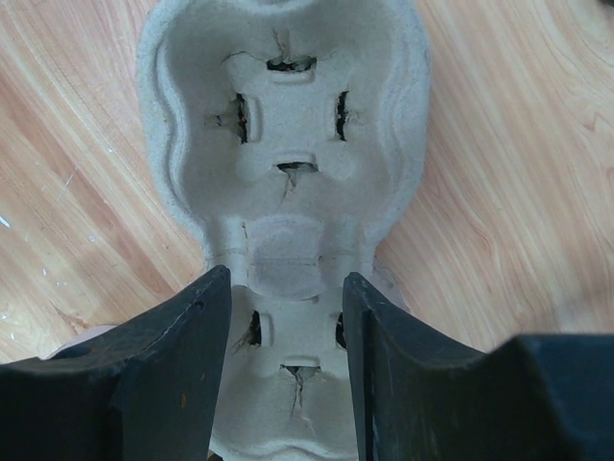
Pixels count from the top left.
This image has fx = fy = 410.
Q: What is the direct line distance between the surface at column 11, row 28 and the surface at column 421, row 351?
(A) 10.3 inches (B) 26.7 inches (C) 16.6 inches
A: (A) 10.3 inches
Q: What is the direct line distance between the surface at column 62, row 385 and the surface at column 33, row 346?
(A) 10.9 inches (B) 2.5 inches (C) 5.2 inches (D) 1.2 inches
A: (A) 10.9 inches
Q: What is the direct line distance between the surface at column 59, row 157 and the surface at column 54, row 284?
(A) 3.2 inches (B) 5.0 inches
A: (A) 3.2 inches
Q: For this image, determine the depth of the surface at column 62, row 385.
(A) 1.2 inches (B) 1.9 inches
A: (B) 1.9 inches
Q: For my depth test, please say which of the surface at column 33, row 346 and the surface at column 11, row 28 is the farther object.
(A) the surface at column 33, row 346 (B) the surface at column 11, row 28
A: (A) the surface at column 33, row 346
